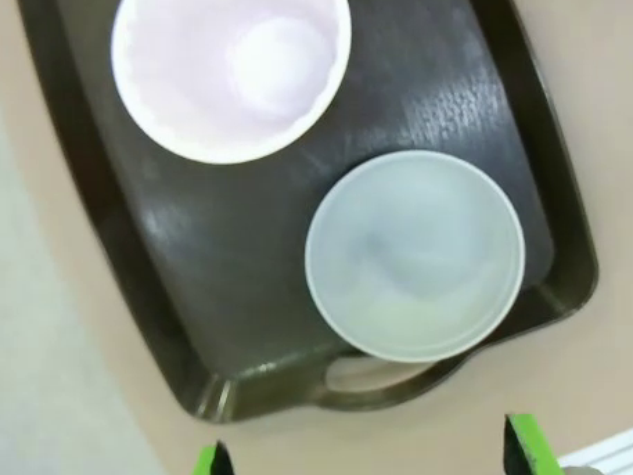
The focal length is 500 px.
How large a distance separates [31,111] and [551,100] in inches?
13.39

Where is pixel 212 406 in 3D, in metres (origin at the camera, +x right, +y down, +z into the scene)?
(-0.073, 0.116, 0.330)

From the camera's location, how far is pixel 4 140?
327mm

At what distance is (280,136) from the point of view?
0.617 ft

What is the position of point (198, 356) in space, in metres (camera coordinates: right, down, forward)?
(-0.083, 0.083, 0.339)

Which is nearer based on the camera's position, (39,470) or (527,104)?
(527,104)

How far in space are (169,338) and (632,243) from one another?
315 mm

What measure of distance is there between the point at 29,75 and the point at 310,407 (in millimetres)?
312

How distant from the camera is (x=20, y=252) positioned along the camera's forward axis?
13.66 inches

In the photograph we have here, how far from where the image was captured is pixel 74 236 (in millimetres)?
332

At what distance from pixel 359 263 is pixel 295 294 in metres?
0.047

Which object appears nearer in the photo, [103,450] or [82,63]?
[82,63]

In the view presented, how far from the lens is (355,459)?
1.134 feet

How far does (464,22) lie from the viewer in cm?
26.6

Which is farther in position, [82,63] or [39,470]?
[39,470]

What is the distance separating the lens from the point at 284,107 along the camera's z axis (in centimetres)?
28.3

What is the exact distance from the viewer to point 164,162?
31.0 cm

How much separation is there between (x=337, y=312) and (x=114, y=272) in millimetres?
148

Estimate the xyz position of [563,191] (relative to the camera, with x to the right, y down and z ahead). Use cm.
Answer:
(14.1, -2.7, 26.4)

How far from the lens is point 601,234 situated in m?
0.284

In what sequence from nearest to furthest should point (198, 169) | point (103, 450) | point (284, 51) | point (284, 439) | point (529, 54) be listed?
point (529, 54)
point (284, 51)
point (198, 169)
point (284, 439)
point (103, 450)

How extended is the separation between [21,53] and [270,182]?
213mm

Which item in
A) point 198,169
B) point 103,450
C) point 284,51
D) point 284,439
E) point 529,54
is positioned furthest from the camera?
point 103,450
